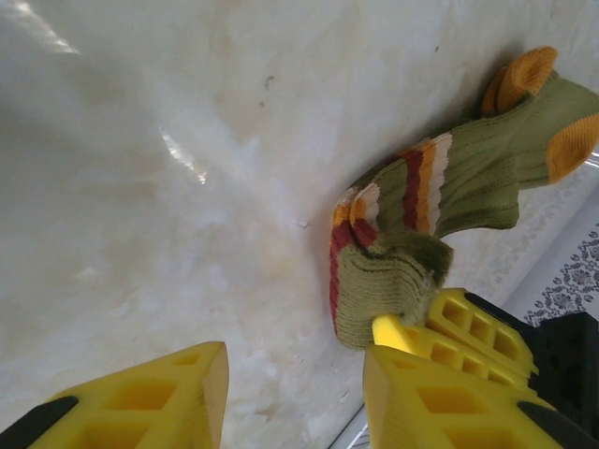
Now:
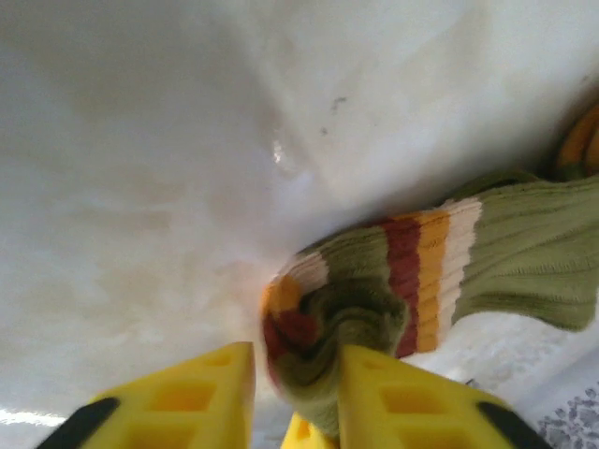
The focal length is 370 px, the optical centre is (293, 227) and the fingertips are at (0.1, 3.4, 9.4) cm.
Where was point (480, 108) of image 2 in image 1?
[370, 76]
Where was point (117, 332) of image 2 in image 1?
[120, 302]
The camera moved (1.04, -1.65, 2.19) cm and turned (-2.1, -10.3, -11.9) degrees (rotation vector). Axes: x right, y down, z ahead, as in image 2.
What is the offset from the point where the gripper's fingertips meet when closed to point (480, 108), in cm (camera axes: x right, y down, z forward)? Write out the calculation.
In image 1: (370, 76)
Lens distortion: small
With the camera's turn undone = (370, 76) rotated by (2.1, 10.3, 11.9) degrees = (479, 78)
Disparity in y = 78 - 108 = -30 px
Pixels from centre = 78 - 227 = -149 px
Depth = (focal length · move down - pixels from centre · move ahead) / disparity = (370 · (-1.65) - (-149) · 2.19) / (-30) = (-610.5 - (-326.31)) / (-30) = -284.19 / (-30) = 9.5 cm
Right of the camera = (x - centre x) · depth / focal length = (480 - 293) · 9.5 / 370 = 4.8 cm
Down from the camera = (y - centre y) · depth / focal length = (108 - 227) · 9.5 / 370 = -3.1 cm
From the fingertips = (right, down, depth) - fingertips = (4.8, -3.1, 9.5) - (0.1, 3.4, 9.4) = (4.7, -6.5, 0.1) cm
Between the fingers? no
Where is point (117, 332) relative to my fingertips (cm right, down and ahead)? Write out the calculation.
In image 1: (120, 302)
Lens distortion: small
With the camera's turn undone = (120, 302) rotated by (2.1, 10.3, 11.9) degrees = (186, 256)
Disparity in y = 256 - 332 = -76 px
Pixels from centre = 256 - 227 = 29 px
Depth = (focal length · move down - pixels from centre · move ahead) / disparity = (370 · (-1.65) - 29 · 2.19) / (-76) = (-610.5 - 63.51) / (-76) = -674.01 / (-76) = 8.9 cm
Right of the camera = (x - centre x) · depth / focal length = (117 - 293) · 8.9 / 370 = -4.2 cm
Down from the camera = (y - centre y) · depth / focal length = (332 - 227) · 8.9 / 370 = 2.5 cm
From the fingertips = (right, down, depth) - fingertips = (-4.2, 2.5, 8.9) - (0.1, 3.4, 9.4) = (-4.3, -0.9, -0.5) cm
Between the fingers? maybe
